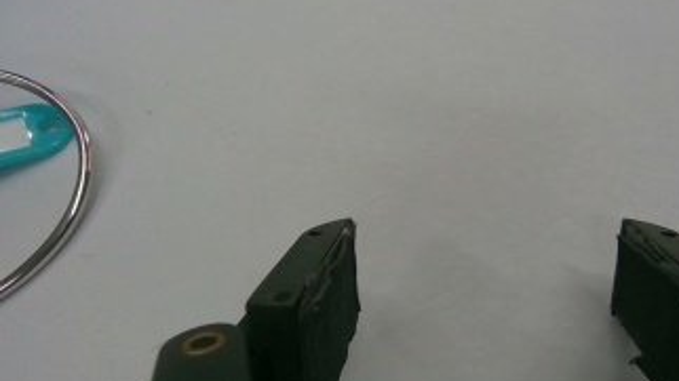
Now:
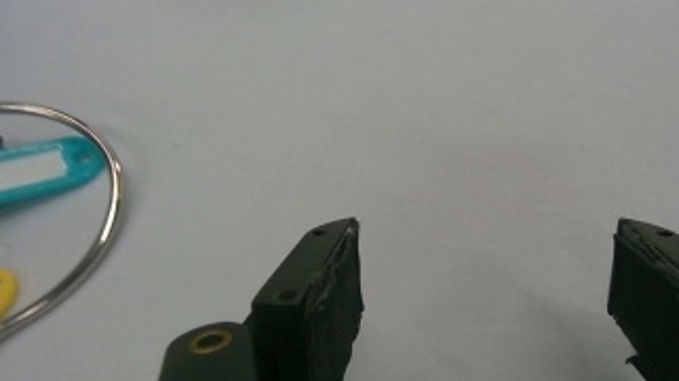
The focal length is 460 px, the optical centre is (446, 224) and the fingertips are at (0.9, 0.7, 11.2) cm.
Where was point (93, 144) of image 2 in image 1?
[59, 112]
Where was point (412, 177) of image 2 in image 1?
[404, 144]
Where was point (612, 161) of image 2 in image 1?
[615, 133]
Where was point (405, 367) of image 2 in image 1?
[404, 358]
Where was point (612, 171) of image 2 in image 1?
[616, 144]
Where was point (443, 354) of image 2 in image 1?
[442, 350]
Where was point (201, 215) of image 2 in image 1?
[178, 188]
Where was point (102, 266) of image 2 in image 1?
[72, 242]
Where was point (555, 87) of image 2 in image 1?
[554, 51]
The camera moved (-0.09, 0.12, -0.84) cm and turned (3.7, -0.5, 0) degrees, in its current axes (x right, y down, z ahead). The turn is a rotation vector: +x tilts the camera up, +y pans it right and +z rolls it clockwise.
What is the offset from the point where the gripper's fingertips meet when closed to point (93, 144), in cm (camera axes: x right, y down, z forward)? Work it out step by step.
Match in image 1: (59, 112)
Lens distortion: small
With the camera's turn undone = (59, 112) rotated by (-3.7, 0.5, 0) degrees = (71, 144)
Disparity in x = 71 - 93 = -22 px
Pixels from centre = 71 - 446 = -375 px
Depth = (focal length · move right - pixels from centre · move ahead) / disparity = (460 · (-0.09) - (-375) · (-0.84)) / (-22) = (-41.4 - 315) / (-22) = -356.4 / (-22) = 16.2 cm
Right of the camera ≈ -12.6 cm
Down from the camera ≈ -2.9 cm
From the fingertips = (right, down, depth) - fingertips = (-12.6, -2.9, 16.2) - (0.9, 0.7, 11.2) = (-13.5, -3.6, 5.0) cm
Between the fingers? no
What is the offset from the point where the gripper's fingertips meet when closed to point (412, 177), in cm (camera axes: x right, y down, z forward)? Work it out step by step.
Match in image 1: (404, 144)
Lens distortion: small
With the camera's turn undone = (404, 144) rotated by (-3.7, 0.5, 0) degrees = (408, 174)
Disparity in x = 408 - 412 = -4 px, too small to triangulate
Depth by eye ≈ 15.4 cm
Right of the camera = (x - centre x) · depth / focal length = (412 - 446) · 15.4 / 460 = -1.1 cm
Down from the camera = (y - centre y) · depth / focal length = (177 - 224) · 15.4 / 460 = -1.6 cm
From the fingertips = (right, down, depth) - fingertips = (-1.1, -1.6, 15.4) - (0.9, 0.7, 11.2) = (-2.0, -2.3, 4.2) cm
Between the fingers? no
